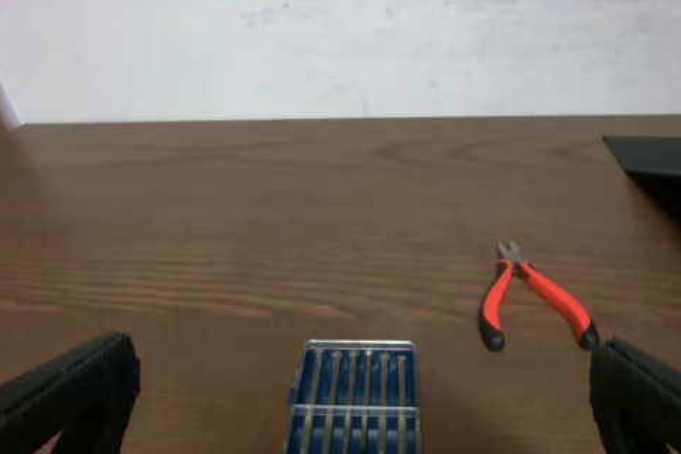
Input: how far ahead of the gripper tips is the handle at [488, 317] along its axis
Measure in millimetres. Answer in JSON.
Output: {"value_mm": 167}
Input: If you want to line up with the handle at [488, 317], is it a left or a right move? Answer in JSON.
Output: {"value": "right"}
